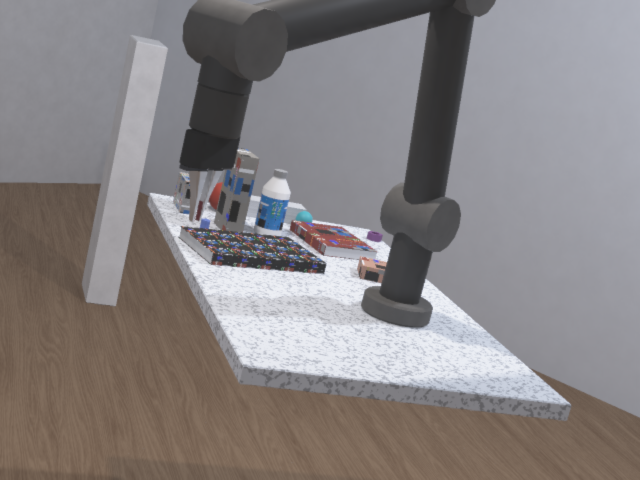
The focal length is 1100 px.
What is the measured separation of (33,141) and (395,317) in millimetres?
4382

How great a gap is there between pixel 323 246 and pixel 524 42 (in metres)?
2.800

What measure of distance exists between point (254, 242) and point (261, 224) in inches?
7.23

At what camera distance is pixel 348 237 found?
2453mm

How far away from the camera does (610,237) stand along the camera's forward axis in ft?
15.143

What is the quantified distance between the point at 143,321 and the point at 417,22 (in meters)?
1.984

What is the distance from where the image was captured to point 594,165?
4.651 metres

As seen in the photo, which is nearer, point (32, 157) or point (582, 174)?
point (582, 174)

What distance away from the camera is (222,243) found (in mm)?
2136

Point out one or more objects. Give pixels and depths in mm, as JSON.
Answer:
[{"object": "bottle", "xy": [273, 205], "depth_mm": 2369}, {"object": "book", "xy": [332, 240], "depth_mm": 2387}]

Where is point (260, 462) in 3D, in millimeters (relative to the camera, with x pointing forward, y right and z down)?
(3297, -178, 665)

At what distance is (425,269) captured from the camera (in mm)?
1977

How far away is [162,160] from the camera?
6.301m

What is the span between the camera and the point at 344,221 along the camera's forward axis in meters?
5.493

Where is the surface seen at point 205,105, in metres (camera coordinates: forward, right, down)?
(1.497, -0.155, -0.183)

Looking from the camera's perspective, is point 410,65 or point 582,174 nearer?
point 582,174

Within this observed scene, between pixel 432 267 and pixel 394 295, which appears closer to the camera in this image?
pixel 394 295

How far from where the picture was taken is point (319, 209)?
559.1 cm
